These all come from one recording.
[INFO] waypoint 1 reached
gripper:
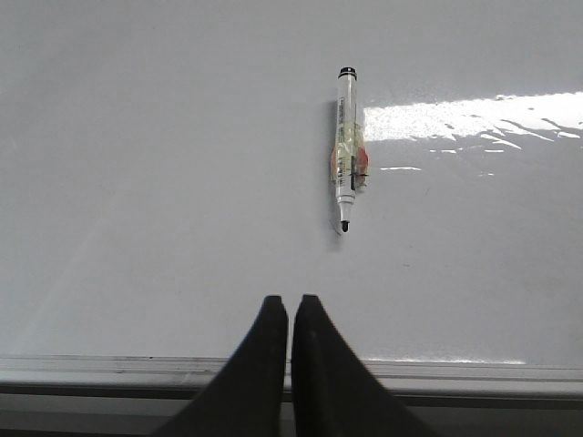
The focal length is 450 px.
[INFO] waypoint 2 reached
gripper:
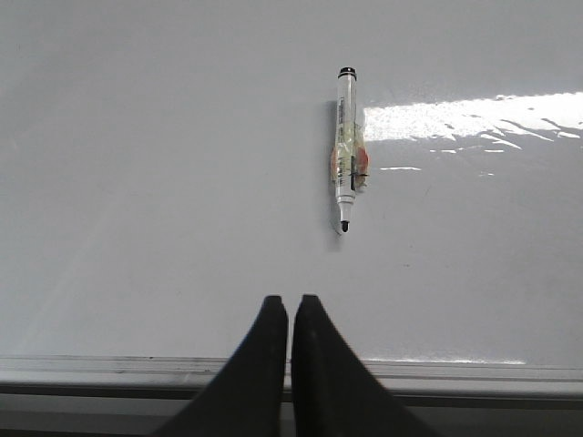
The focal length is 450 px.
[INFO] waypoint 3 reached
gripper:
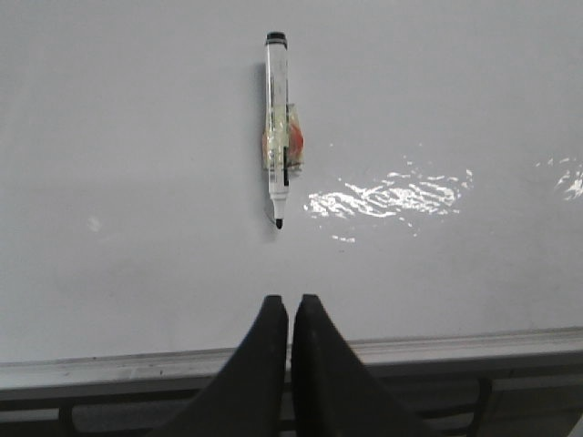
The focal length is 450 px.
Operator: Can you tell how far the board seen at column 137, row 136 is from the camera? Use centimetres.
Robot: 32.7 centimetres
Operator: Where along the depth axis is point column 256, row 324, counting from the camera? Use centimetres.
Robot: 9.3 centimetres
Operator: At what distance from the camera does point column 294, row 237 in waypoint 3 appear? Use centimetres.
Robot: 33.0 centimetres
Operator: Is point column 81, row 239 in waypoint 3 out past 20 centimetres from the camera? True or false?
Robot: true
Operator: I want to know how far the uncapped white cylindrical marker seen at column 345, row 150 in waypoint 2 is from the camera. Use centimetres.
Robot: 34.3 centimetres
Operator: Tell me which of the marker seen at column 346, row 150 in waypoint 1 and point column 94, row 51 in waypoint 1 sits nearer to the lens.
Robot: the marker seen at column 346, row 150 in waypoint 1
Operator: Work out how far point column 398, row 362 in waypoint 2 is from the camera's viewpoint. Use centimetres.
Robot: 30.9 centimetres
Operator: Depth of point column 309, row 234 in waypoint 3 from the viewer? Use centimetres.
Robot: 33.1 centimetres
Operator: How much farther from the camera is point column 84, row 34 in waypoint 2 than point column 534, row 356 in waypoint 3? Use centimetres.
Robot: 10.2 centimetres
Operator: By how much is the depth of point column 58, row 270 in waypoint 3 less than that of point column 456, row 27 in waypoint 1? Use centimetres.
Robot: 9.8 centimetres
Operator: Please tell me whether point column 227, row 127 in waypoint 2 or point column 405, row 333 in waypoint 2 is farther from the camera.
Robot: point column 227, row 127 in waypoint 2
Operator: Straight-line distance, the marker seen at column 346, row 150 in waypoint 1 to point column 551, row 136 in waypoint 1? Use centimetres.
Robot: 17.2 centimetres
